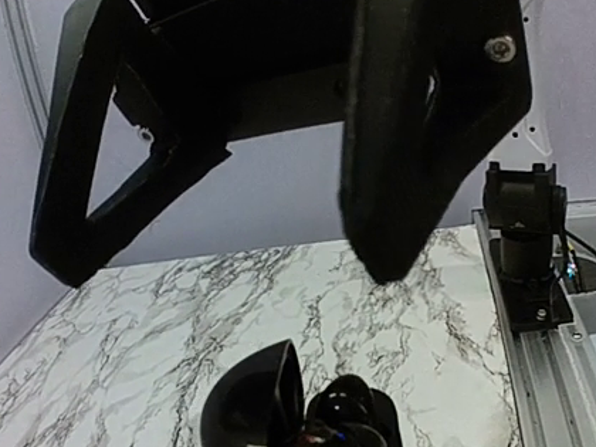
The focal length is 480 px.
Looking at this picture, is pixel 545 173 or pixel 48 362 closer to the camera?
pixel 545 173

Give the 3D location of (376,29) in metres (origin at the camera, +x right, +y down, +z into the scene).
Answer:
(0.010, -0.027, 0.062)

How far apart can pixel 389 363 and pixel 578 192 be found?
1.494 feet

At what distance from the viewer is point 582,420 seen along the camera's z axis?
12.50 inches

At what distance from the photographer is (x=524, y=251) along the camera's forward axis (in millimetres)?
481

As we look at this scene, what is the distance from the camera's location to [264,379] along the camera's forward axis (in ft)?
0.30

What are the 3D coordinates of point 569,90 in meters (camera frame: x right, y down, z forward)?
(0.390, -0.203, 0.605)

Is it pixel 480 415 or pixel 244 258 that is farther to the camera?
pixel 244 258

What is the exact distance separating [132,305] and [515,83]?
690 mm

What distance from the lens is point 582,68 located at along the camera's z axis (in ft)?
1.92

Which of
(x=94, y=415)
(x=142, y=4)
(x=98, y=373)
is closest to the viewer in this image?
(x=142, y=4)

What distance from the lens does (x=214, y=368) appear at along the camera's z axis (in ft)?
1.67

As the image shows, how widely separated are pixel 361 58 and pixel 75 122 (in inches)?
2.73

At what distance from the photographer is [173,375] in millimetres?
514

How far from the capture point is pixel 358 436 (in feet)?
0.27

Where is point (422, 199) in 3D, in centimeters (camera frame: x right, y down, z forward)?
(1.7, -0.3, 6.5)

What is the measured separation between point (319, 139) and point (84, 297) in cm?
47.8

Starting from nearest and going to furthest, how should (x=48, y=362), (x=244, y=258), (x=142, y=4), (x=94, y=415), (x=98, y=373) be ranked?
1. (x=142, y=4)
2. (x=94, y=415)
3. (x=98, y=373)
4. (x=48, y=362)
5. (x=244, y=258)

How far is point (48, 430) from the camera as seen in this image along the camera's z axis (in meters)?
0.46

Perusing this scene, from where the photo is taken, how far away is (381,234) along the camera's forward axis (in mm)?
58

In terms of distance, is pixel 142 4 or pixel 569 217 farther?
pixel 569 217

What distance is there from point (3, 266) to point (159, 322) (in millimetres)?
324

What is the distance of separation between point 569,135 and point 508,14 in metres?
0.66
